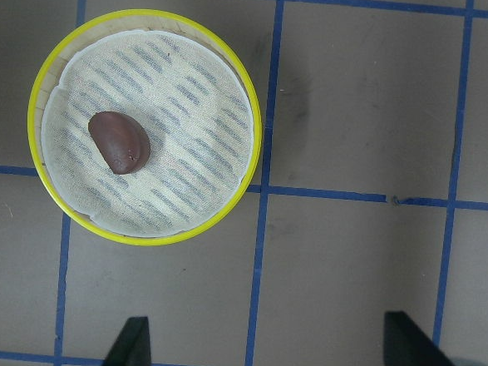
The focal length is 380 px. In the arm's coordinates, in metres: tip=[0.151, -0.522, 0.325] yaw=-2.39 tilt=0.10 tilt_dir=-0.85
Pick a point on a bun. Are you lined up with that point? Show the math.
Bun: at (120, 141)
Going straight down, the gripper lands at: (245, 229)
Offset right in the image ~ -0.119 m
Offset up in the image ~ 0.099 m
Image right, in the arm's axes = (cos(yaw), sin(yaw)) = (cos(-2.39), sin(-2.39)) = (-0.731, -0.683)
Image up, in the arm's axes = (-sin(yaw), cos(yaw)) = (0.683, -0.731)
Move = offset right * image right + offset up * image up = -0.119 * (-0.731, -0.683) + 0.099 * (0.683, -0.731) = (0.155, 0.009) m
Target = tip + move = (0.151, -0.522) + (0.155, 0.009) = (0.306, -0.513) m
Length of the move = sqrt(0.155**2 + 0.009**2) = 0.155 m
Lined up (within 0.02 m)? 0.155 >= 0.02, so no
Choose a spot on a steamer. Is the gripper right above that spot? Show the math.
Steamer: at (184, 181)
Going straight down, the gripper lands at: (245, 229)
Offset right in the image ~ -0.066 m
Offset up in the image ~ 0.060 m
Image right, in the arm's axes = (cos(yaw), sin(yaw)) = (cos(-2.39), sin(-2.39)) = (-0.731, -0.683)
Image up, in the arm's axes = (-sin(yaw), cos(yaw)) = (0.683, -0.731)
Move = offset right * image right + offset up * image up = -0.066 * (-0.731, -0.683) + 0.060 * (0.683, -0.731) = (0.089, 0.001) m
Target = tip + move = (0.151, -0.522) + (0.089, 0.001) = (0.240, -0.521) m
Length of the move = sqrt(0.089**2 + 0.001**2) = 0.089 m
Lined up (within 0.02 m)? 0.089 >= 0.02, so no
